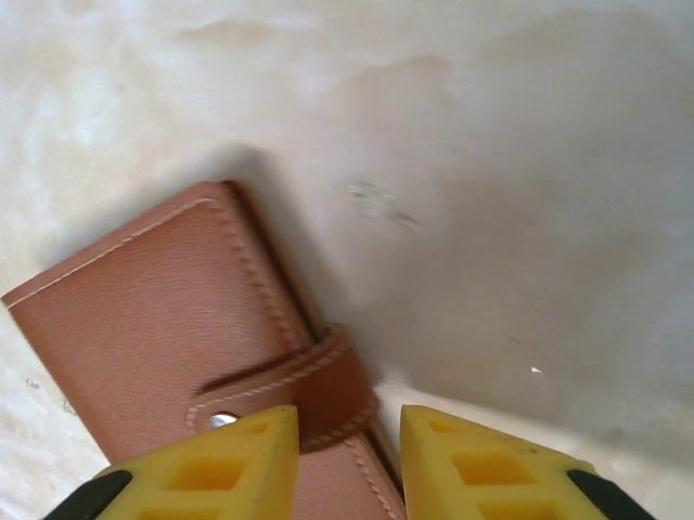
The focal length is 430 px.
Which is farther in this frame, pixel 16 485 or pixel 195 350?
pixel 16 485

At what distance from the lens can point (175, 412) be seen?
109mm

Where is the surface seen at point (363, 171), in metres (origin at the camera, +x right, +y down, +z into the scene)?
(0.004, -0.020, 0.091)

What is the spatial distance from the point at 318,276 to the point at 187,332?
1.32 inches

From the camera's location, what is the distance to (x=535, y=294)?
0.09 metres

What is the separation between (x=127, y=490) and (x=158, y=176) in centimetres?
7.1

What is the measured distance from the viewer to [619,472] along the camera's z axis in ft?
0.32

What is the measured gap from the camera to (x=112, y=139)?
0.10 m

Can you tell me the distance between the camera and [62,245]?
4.66 inches

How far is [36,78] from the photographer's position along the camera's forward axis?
0.10 m

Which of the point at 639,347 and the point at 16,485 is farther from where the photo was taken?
the point at 16,485

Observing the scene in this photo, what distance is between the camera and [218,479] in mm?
72

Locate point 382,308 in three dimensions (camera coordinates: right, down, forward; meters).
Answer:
(0.008, 0.010, 0.100)

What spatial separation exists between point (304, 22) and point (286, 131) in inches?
0.85

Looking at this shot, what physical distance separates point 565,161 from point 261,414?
0.08 meters

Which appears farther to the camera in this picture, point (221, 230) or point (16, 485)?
point (16, 485)

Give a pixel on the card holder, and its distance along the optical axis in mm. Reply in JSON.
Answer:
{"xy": [164, 314], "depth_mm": 100}

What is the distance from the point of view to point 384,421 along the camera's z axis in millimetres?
110
